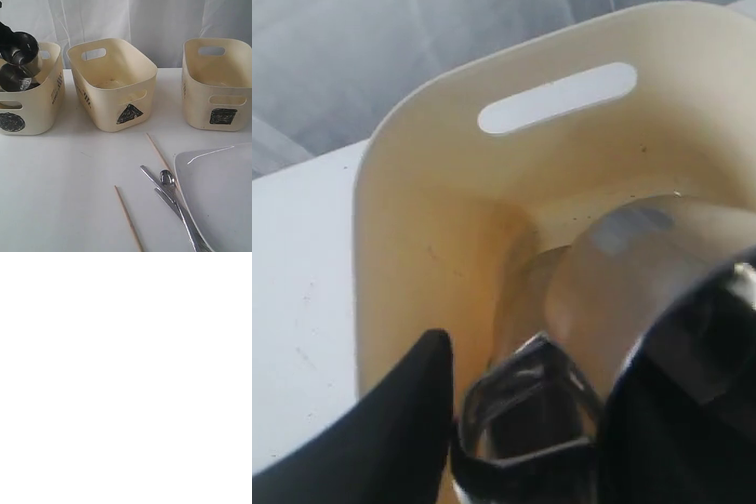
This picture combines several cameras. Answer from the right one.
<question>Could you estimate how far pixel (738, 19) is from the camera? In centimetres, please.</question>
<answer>19.4 cm</answer>
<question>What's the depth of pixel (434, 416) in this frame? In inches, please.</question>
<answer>3.9 in</answer>
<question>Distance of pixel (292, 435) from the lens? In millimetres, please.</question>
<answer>355 mm</answer>
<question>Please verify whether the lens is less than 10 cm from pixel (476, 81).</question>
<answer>no</answer>
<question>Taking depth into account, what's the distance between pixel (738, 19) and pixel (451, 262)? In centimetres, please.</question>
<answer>17.4 cm</answer>
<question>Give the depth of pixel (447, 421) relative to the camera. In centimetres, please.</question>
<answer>11.0 cm</answer>
